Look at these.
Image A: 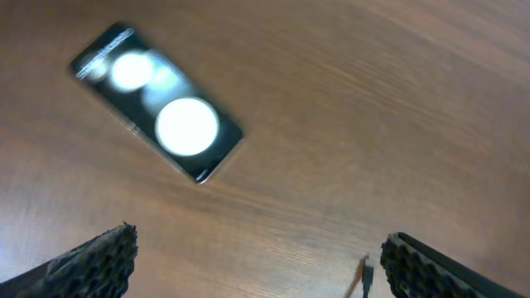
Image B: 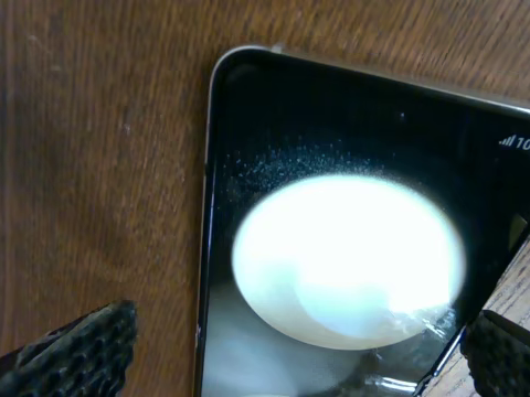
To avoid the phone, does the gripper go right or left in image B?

left

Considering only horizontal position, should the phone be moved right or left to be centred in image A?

right

